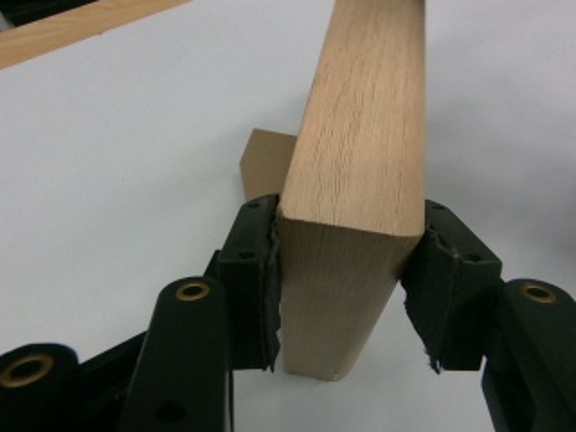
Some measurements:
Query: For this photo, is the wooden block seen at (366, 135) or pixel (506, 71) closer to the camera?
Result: the wooden block seen at (366, 135)
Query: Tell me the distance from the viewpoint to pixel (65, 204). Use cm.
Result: 23.1 centimeters
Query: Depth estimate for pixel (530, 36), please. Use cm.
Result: 32.4 centimeters
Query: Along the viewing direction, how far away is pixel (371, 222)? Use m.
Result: 0.070 meters
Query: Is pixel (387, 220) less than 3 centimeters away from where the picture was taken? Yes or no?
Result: no
